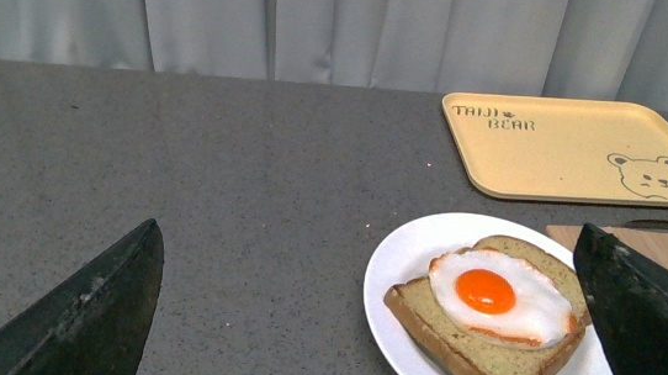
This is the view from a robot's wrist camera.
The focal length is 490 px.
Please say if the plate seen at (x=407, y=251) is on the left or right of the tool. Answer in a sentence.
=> Pretty sure it's right.
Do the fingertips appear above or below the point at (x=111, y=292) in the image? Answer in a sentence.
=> The fingertips appear above the point at (x=111, y=292) in the image.
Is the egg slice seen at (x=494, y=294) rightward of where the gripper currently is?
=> yes
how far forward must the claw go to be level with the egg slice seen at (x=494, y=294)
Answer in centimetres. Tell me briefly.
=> Still 17.8 centimeters.
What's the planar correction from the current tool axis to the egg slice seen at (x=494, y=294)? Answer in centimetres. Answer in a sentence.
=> It's 11.8 centimeters right and 20.5 centimeters down.
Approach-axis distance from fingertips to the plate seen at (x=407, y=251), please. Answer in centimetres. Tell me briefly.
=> About 24.7 centimeters, forward only.
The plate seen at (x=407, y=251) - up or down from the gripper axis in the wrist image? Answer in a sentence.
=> Shift down.
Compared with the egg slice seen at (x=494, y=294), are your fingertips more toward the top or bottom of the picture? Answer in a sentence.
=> The fingertips are nearer the top of the picture than the egg slice seen at (x=494, y=294).
